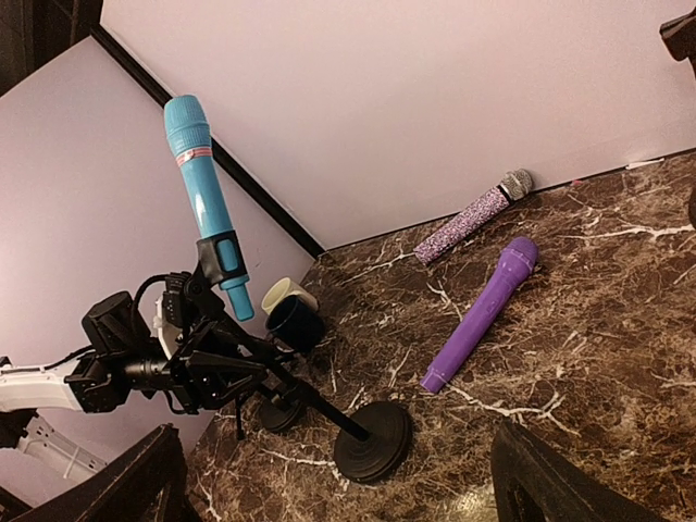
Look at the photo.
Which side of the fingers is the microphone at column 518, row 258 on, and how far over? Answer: Should be 22.4 cm to the right.
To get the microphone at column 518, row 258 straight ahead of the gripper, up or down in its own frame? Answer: Go down.
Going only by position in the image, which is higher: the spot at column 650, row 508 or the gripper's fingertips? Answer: The gripper's fingertips are higher in the image.
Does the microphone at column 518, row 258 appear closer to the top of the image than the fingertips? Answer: Yes.
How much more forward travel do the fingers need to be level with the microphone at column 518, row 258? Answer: 32.9 cm more.
